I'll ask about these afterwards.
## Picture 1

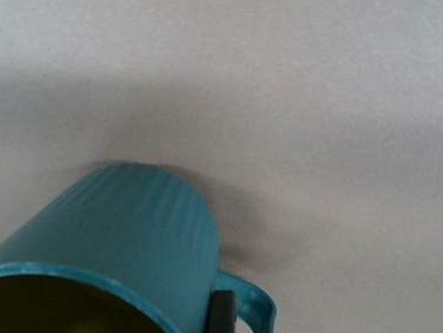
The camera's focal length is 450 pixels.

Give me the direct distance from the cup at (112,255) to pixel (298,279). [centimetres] 11.2
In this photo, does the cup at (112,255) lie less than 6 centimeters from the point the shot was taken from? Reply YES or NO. NO.
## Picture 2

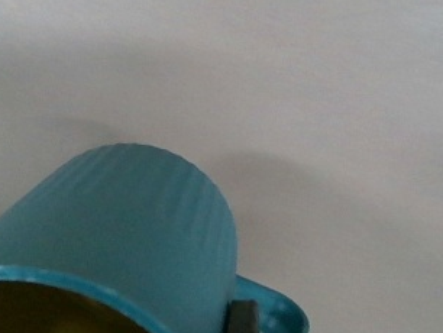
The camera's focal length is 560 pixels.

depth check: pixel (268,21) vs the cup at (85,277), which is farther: pixel (268,21)
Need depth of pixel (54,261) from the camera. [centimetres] 12.0
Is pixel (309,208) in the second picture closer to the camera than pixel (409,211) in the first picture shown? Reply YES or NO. NO.
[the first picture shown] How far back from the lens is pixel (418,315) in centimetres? 21.0
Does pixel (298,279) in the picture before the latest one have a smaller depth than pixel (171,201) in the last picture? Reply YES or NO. NO.
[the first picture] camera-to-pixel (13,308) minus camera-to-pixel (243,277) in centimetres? -4.0
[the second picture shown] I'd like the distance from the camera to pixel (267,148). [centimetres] 26.4
